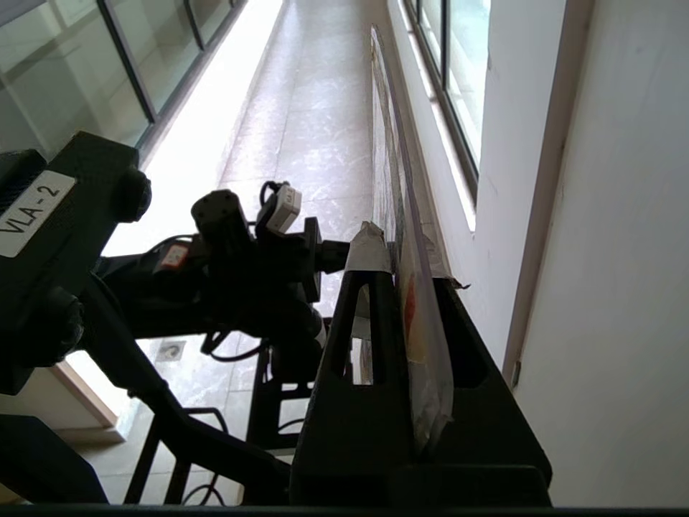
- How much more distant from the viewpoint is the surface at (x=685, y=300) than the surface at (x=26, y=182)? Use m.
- Roughly 0.309 meters farther from the camera.
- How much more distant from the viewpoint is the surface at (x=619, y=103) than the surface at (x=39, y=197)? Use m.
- Roughly 0.396 meters farther from the camera.
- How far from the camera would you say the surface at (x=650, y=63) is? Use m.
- Roughly 0.462 meters.
